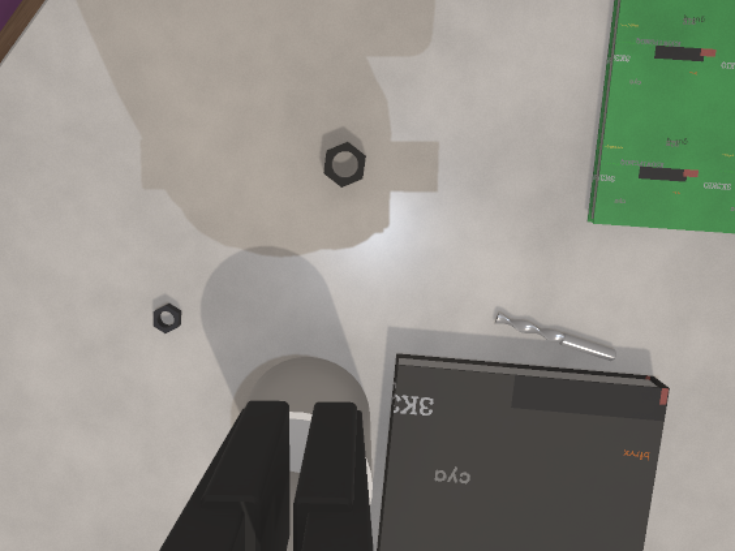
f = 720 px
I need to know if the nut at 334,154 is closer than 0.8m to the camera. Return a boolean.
true
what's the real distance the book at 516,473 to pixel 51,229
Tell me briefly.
approx 0.264m
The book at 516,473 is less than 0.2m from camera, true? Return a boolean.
false
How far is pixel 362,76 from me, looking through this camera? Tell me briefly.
Around 0.349m.
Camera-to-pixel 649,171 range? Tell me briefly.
Approximately 0.348m.
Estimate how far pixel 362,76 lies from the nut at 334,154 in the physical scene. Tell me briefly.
Roughly 0.041m in a straight line.
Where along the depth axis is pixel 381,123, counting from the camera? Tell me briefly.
Roughly 0.352m from the viewpoint.
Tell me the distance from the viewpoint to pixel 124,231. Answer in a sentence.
Pixel 124,231 sits about 0.360m away.
